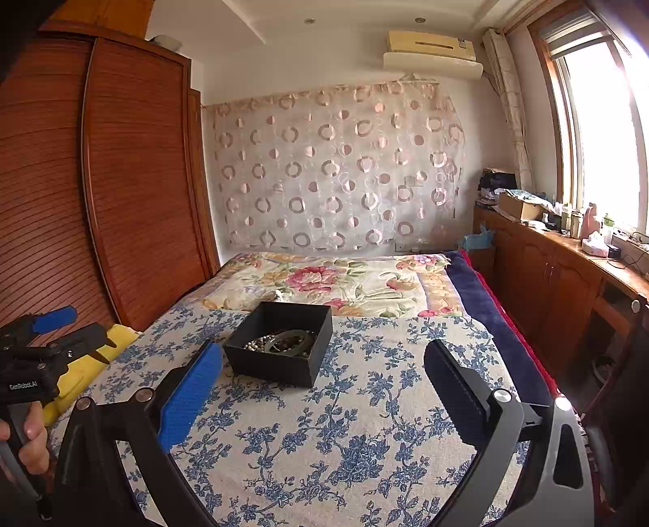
Query: Give me the range from the camera to pixel (454,285). Give it in centimetres.
Result: Approximately 110.2 cm
Query: Distance from camera: which is greater, pixel (137,153) or pixel (511,271)?
Result: Pixel (511,271)
Query: Tell me the distance from the viewpoint to pixel (404,395). Give it in centimetres.
Result: Approximately 27.9 cm
Query: Could you estimate how far pixel (220,202) is from the camera in centimetres?
Result: Approximately 224.3 cm
Query: For this image, determine the depth of pixel (227,361). Give it in centimetres.
Result: Approximately 36.5 cm
Query: how far apart pixel (289,317) and pixel (227,361)
Give it in centimetres.
Result: Approximately 12.9 cm
